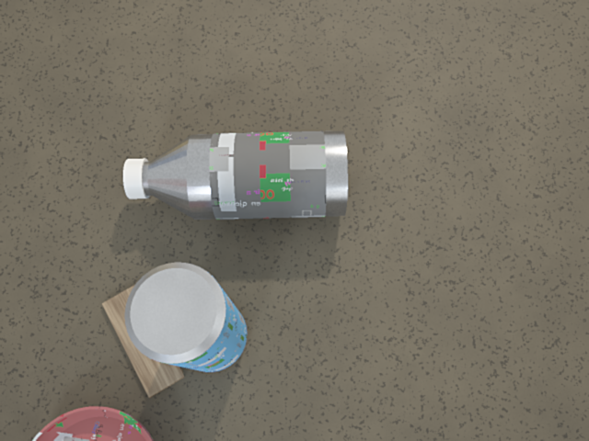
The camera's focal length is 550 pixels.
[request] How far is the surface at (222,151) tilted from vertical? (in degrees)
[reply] 77
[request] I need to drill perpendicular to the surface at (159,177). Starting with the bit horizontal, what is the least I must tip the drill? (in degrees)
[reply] 53
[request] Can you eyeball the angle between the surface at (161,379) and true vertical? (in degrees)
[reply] 90
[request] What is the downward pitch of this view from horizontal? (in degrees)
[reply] 73
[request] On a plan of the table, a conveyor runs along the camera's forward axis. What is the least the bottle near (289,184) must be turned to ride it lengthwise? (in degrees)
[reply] 90
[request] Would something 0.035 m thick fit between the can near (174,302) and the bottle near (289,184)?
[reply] yes
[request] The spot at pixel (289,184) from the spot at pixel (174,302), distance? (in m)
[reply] 0.134
